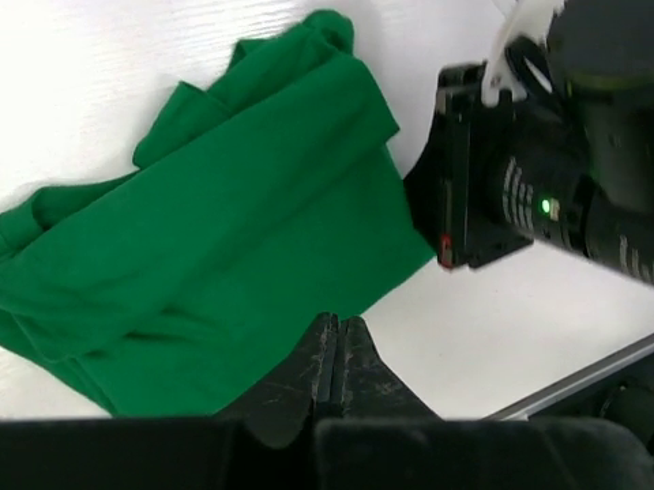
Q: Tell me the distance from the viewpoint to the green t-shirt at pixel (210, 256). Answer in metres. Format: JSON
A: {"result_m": 0.298}
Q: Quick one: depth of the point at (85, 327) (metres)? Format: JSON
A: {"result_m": 0.289}
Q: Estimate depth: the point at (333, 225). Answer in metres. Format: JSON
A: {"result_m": 0.326}
